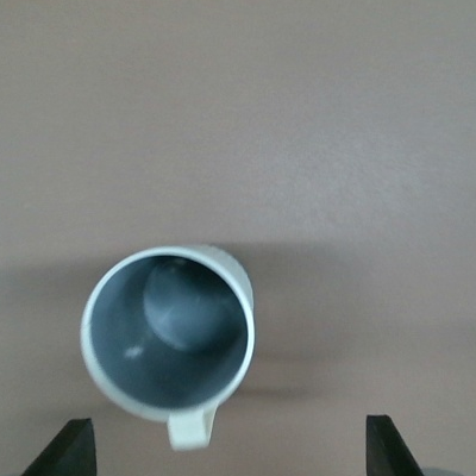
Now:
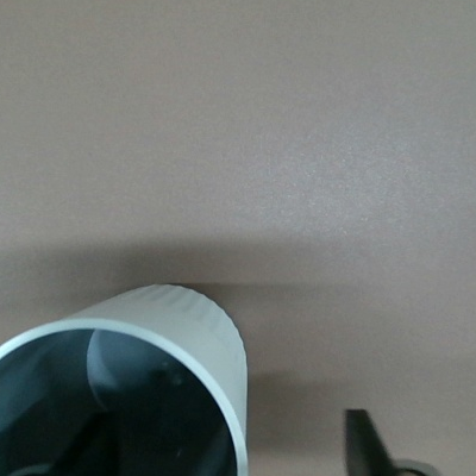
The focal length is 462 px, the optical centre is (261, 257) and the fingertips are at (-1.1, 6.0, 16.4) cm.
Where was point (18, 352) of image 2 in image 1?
[128, 267]
